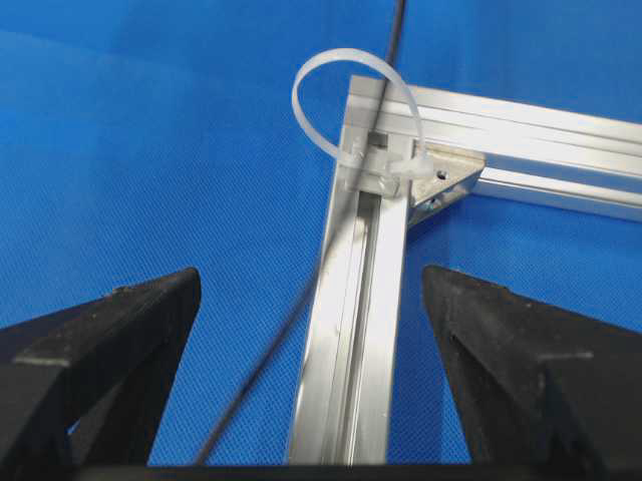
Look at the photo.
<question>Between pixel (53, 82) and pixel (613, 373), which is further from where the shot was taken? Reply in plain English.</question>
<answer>Pixel (53, 82) is the farther one.</answer>
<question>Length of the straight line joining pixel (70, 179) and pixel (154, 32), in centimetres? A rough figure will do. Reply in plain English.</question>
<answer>That's roughly 9 cm.</answer>
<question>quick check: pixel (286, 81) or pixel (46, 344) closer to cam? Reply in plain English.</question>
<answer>Pixel (46, 344), it seems.</answer>
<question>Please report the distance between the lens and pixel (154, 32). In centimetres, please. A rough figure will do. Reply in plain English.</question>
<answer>31 cm.</answer>
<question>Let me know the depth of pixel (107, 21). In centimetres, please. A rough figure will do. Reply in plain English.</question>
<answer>It's 31 cm away.</answer>
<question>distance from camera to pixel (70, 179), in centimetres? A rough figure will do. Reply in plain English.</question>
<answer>Its depth is about 26 cm.</answer>
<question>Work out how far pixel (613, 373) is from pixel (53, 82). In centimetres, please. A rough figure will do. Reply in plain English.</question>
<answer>It's about 27 cm.</answer>
